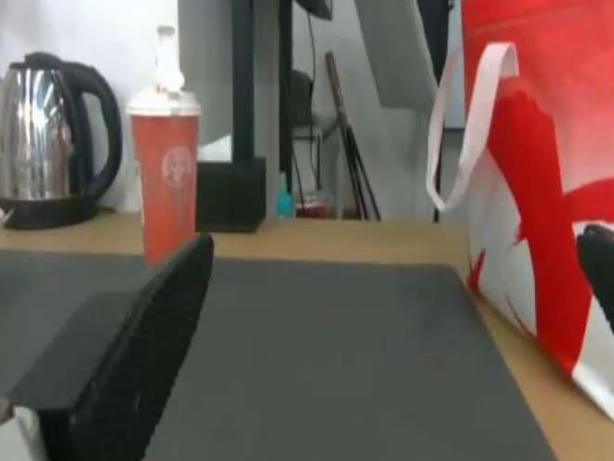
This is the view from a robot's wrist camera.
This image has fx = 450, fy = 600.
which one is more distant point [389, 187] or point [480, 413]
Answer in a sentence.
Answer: It's point [389, 187].
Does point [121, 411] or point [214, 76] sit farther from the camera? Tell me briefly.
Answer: Probably point [214, 76].
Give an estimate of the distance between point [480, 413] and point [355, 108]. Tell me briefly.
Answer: Somewhere around 2759 millimetres.
